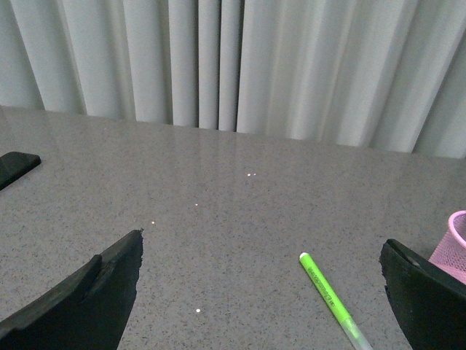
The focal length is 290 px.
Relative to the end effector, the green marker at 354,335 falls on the right.
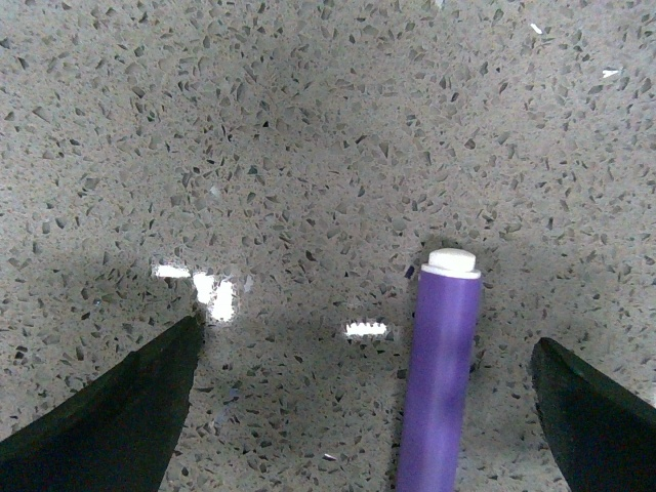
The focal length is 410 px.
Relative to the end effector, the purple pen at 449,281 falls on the right.
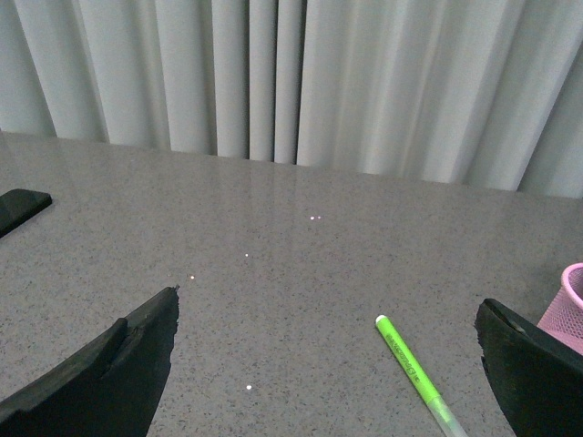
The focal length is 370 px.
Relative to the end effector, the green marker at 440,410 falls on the right.
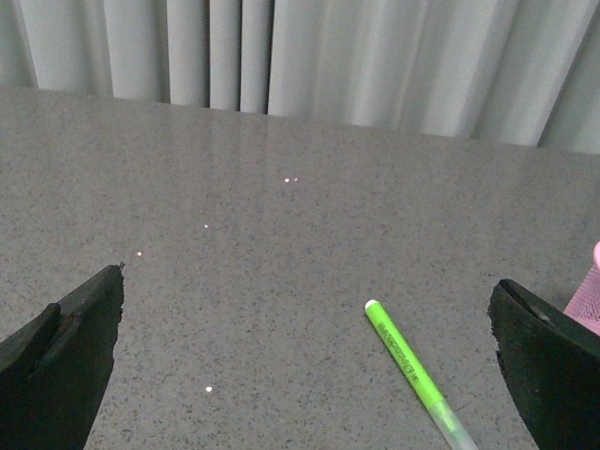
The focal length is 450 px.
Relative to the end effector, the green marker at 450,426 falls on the right.
